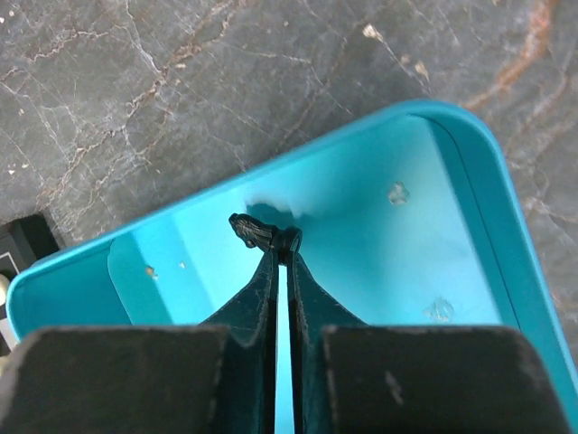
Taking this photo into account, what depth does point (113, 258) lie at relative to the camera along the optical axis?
0.19 meters

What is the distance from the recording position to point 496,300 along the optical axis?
0.15m

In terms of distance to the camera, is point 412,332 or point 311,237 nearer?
point 412,332

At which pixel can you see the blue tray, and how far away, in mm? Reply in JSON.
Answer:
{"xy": [379, 235], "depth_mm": 154}

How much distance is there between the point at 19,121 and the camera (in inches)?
7.39

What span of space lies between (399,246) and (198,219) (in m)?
0.10

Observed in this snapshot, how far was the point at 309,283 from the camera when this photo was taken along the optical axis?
0.356ft

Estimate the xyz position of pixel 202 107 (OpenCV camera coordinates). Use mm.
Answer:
(-39, -51, 163)

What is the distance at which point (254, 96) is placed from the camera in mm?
157

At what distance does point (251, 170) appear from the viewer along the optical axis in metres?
0.16

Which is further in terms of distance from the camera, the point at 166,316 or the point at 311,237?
the point at 166,316

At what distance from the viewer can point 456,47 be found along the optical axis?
0.14 metres

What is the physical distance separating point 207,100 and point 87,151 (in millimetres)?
73

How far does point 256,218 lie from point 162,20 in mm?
100

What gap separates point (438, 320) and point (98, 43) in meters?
0.20

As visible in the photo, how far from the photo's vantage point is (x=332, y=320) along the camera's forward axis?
8.0 centimetres

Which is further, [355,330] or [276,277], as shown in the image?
[276,277]

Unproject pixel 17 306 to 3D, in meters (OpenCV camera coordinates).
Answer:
(-0.107, 0.035, 0.139)
